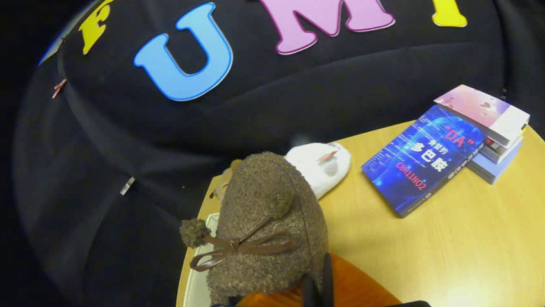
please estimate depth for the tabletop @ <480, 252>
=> Approx. 7.4 inches
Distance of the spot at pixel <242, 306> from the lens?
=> Approx. 3.0 inches
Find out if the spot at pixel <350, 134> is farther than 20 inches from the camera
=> Yes
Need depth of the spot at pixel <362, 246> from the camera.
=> Approx. 13.9 inches
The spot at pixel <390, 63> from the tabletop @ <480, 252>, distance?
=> Approx. 24.3 inches
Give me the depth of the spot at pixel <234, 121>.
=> Approx. 28.7 inches
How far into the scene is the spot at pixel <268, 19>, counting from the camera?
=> Approx. 18.8 inches
